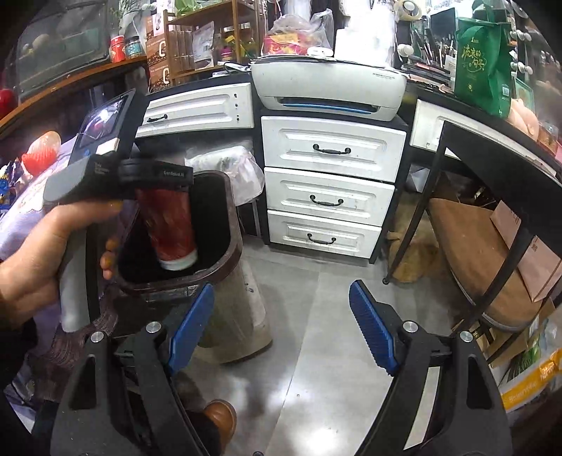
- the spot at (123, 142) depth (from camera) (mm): 131
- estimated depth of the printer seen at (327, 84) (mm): 436
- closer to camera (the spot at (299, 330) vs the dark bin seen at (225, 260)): dark bin seen at (225, 260)
